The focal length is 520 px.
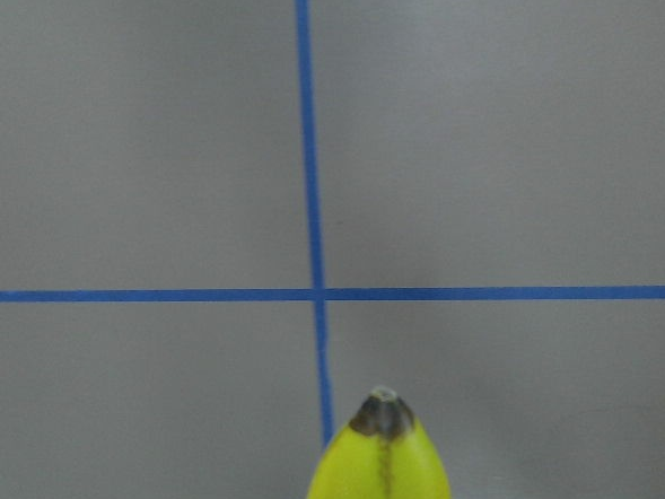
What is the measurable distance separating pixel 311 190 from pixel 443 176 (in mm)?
100

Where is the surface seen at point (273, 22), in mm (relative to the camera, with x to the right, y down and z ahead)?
(-43, -168, 385)

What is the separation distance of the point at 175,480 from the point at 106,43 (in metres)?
0.37

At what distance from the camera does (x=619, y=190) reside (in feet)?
1.22

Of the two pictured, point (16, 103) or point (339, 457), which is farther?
point (16, 103)

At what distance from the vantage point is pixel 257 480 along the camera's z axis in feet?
1.46

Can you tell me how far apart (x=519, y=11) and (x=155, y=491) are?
486mm

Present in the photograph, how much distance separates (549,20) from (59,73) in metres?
0.37

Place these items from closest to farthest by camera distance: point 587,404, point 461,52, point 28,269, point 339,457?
1. point 339,457
2. point 461,52
3. point 587,404
4. point 28,269

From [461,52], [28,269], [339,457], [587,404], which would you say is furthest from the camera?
[28,269]

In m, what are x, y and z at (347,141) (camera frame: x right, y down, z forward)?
(0.011, -0.081, 0.392)

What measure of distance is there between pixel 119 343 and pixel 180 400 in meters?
0.07

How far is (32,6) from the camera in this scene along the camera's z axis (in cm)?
40.5

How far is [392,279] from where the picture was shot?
404mm

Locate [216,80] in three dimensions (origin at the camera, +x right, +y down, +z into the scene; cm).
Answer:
(-8.9, -12.9, 39.6)

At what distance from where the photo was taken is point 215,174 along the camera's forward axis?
1.339ft

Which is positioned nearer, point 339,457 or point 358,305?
point 339,457

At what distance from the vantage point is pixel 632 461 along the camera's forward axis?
0.40m

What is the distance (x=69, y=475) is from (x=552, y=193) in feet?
1.56

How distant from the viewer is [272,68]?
390 millimetres

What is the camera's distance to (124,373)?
17.51 inches

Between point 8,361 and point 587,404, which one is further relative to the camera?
point 8,361

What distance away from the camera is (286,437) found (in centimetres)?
43.5
